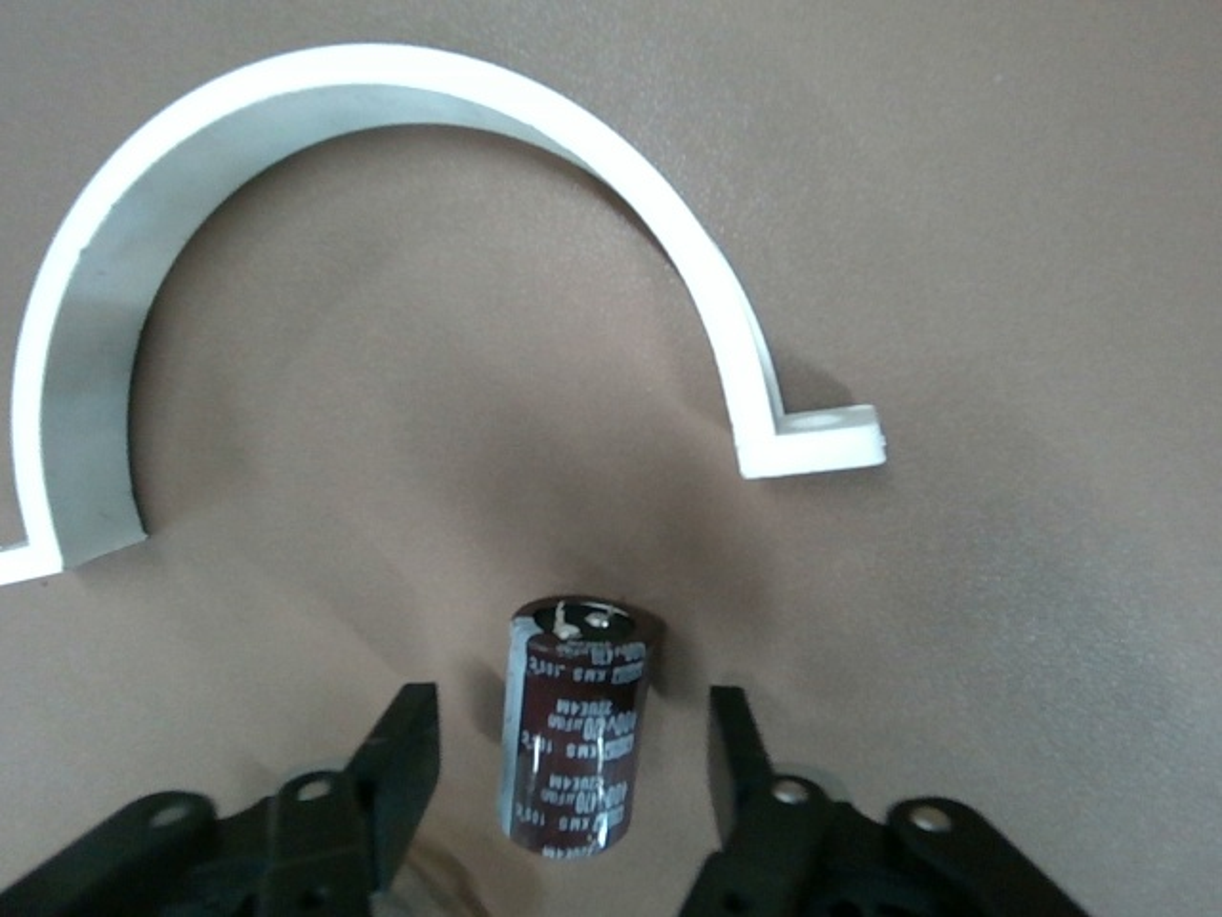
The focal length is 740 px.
[request] Give me the range from the camera to the white curved clamp. Give it in cm. Tell me briefly.
[reply] Maybe 15.3 cm.
[request] Give me the range from the camera to the upright electrolytic capacitor. Give it in cm. Tell me briefly.
[reply] Maybe 14.3 cm.
[request] Can you estimate how wide the upright electrolytic capacitor actually is, in cm? Tell me briefly.
[reply] About 2.7 cm, judging by the image.
[request] What would the upright electrolytic capacitor measure tip to tip, in cm? Answer in a sentence.
[reply] I'd put the upright electrolytic capacitor at 5.2 cm.
